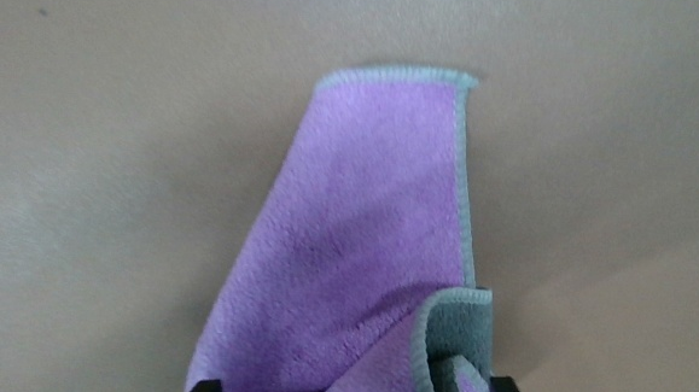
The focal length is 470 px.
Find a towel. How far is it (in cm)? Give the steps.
Pixel: (344, 340)
Edge pixels: (222, 289), (473, 271)
Size in the image = sqrt((473 - 222)**2 + (289 - 271)**2) = 252 px
Actual size ~ 9.8 cm
Depth = focal length * actual size / size in the image = 470 * 9.8 / 252 = 18.3 cm
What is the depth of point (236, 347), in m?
0.177
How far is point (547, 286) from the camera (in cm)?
20.6
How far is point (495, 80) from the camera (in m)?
0.181
